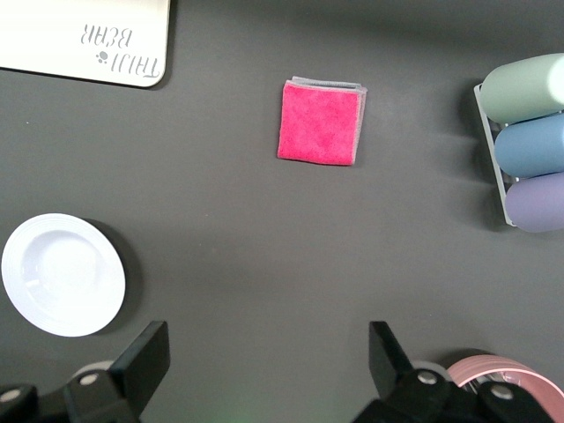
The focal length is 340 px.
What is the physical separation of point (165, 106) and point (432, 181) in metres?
0.442

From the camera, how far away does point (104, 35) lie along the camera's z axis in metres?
0.536

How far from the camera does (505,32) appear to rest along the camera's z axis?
0.490 metres

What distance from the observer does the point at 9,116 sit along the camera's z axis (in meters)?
0.573

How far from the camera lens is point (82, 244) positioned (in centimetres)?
58.7

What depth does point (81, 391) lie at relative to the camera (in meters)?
0.101

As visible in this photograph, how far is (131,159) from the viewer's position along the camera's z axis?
567mm

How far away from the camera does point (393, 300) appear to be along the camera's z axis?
0.569 meters

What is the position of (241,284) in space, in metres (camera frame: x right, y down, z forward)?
(-0.074, 0.123, 0.587)

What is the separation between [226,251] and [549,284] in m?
0.530

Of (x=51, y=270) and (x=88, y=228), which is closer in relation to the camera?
(x=88, y=228)

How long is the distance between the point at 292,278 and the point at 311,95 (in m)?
0.297

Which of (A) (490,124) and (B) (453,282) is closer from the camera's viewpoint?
(A) (490,124)

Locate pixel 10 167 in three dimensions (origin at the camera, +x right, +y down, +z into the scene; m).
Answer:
(-0.479, -0.078, 0.589)

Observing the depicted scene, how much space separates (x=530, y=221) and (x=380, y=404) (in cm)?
46.8

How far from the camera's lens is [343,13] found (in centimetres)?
50.3

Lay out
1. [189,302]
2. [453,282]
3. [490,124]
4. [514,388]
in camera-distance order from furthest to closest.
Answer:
[189,302] → [453,282] → [490,124] → [514,388]

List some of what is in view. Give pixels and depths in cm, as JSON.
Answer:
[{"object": "pale plate", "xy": [62, 275], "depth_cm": 60.4}]
